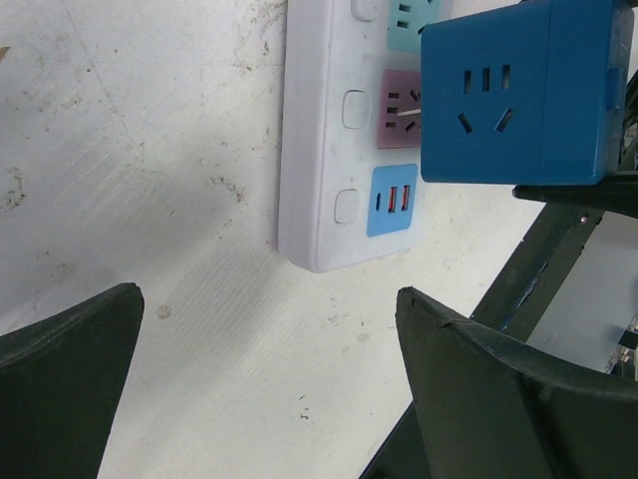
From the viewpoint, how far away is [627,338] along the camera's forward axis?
2.657ft

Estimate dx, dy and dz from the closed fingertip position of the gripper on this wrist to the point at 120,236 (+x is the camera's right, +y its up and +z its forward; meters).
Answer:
(-0.059, 0.020, 0.013)

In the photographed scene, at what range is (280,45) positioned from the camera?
0.608ft

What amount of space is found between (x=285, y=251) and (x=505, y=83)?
0.370 ft

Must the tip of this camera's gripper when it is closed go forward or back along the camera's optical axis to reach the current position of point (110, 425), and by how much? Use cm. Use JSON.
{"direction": "back", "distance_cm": 3.0}

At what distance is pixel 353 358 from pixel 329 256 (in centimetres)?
11.6

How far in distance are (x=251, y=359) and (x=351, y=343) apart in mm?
78

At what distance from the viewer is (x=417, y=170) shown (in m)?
0.22

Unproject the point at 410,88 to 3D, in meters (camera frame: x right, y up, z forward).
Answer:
(0.041, 0.069, 0.202)

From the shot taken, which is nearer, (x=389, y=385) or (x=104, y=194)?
(x=104, y=194)

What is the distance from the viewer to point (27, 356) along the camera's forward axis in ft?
0.26

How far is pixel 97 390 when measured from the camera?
0.11m

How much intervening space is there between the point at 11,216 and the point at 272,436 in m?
0.19

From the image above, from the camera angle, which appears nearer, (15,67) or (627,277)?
(15,67)

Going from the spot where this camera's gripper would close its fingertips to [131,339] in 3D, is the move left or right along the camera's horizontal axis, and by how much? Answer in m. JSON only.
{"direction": "left", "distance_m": 0.043}

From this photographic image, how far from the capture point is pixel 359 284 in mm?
268

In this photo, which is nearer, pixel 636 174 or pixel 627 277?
pixel 636 174

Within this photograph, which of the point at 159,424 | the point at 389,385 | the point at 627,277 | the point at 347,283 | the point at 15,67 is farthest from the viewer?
the point at 627,277

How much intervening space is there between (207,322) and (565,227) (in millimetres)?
403

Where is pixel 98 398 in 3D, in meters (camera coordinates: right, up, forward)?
(-0.059, -0.042, 0.109)

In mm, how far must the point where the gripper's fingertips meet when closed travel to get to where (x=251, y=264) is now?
62

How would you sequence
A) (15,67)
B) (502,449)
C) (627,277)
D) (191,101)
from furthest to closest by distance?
1. (627,277)
2. (191,101)
3. (15,67)
4. (502,449)

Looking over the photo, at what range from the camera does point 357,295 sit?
0.886 ft

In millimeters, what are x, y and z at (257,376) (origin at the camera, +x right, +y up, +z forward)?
(-34, -75, 232)

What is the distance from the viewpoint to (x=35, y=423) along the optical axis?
81 mm

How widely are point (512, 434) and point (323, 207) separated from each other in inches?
4.88

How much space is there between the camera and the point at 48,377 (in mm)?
85
